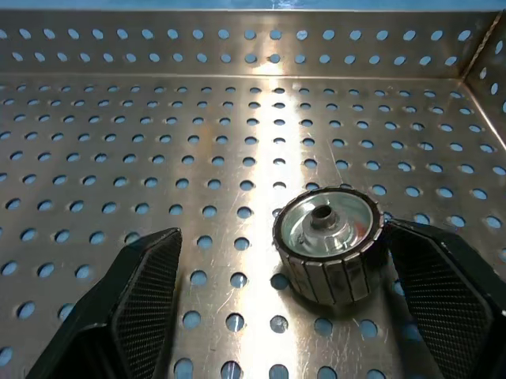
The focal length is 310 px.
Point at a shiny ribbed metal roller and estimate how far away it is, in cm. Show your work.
Location: (328, 253)
Edge pixels: (313, 302), (336, 187)
Apparent size = √((336 − 313)² + (302 − 187)²) = 117 px
Actual size ≈ 3.9 cm
Depth = focal length × actual size ÷ apparent size = 310 × 3.9 ÷ 117 = 10.3 cm
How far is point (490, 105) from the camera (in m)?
0.171
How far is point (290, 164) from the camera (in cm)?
15.5
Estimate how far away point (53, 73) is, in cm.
20.9
